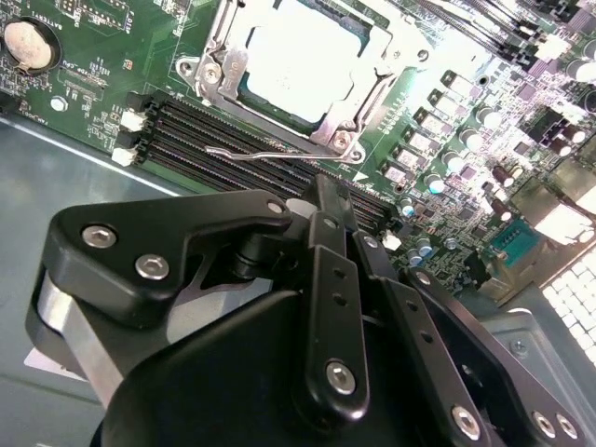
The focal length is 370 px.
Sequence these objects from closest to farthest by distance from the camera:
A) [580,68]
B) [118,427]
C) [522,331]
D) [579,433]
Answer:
1. [118,427]
2. [579,433]
3. [580,68]
4. [522,331]

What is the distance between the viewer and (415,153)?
0.191 metres

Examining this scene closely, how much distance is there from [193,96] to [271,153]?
0.047 metres

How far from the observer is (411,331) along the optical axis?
0.082 metres

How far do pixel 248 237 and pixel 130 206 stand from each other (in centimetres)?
3.2

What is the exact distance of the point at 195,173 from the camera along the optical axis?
0.657 ft

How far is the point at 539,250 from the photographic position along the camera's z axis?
0.666 feet

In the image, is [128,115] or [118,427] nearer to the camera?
[118,427]

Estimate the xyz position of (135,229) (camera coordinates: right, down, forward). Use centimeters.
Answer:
(-3.4, 0.2, 7.7)

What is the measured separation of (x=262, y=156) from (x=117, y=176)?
3.03 inches

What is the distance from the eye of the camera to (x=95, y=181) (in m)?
0.183

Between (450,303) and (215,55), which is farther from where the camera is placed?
(215,55)

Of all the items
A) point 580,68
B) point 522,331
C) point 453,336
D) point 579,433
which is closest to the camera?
point 579,433

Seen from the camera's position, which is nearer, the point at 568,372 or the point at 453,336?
the point at 453,336

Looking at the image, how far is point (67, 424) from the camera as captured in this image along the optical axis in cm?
10.4

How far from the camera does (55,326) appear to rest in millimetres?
74

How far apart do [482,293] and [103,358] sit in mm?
207

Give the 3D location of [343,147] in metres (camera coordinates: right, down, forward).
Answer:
(0.023, -0.037, 0.185)

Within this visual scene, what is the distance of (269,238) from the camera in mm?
105

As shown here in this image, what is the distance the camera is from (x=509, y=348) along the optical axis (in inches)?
6.88

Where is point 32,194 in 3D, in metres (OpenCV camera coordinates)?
(-0.115, -0.012, 0.159)

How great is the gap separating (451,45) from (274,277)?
13.3 cm

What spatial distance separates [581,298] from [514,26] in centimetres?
12.9
